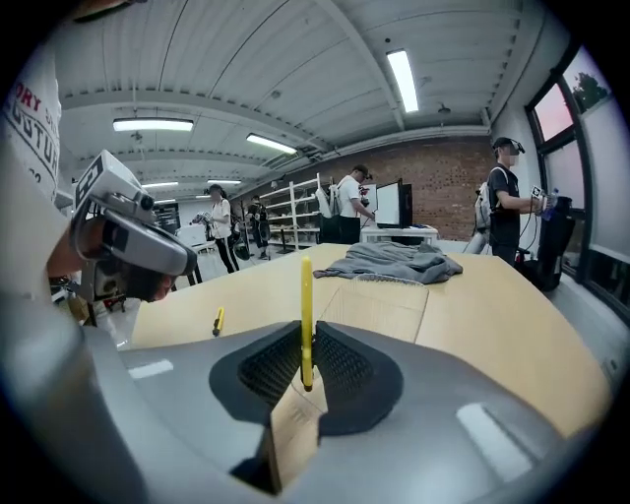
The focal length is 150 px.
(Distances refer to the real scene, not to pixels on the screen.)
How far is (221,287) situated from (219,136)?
3706mm

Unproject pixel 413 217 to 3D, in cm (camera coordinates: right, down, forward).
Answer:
(225.1, -76.5, 292.7)

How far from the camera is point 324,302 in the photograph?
1.118ft

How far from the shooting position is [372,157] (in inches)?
124.22

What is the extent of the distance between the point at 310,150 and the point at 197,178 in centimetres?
395.5

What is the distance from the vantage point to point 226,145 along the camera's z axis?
2884 millimetres

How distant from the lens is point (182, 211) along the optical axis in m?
4.582

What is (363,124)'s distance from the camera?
8.433ft

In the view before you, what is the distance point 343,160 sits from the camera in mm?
3616

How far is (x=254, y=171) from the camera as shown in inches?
182.09

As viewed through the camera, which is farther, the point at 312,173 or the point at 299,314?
the point at 312,173

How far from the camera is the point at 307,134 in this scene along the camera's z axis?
293.7 centimetres

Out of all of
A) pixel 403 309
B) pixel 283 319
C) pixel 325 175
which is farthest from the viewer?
pixel 325 175

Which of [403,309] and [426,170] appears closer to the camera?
[403,309]

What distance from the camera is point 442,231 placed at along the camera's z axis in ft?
8.448

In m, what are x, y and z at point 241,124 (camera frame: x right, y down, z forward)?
(-1.298, -2.303, 2.070)

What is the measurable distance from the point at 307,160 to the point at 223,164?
8.380ft

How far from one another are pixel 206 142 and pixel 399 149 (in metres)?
4.393

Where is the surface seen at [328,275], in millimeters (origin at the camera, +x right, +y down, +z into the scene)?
(49, 78, 480)

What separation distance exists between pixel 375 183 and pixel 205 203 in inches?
242.65

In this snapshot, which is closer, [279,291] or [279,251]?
[279,291]

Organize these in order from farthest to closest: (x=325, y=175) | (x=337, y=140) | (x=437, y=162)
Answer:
(x=325, y=175) > (x=337, y=140) > (x=437, y=162)

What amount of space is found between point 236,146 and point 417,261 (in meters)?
4.357
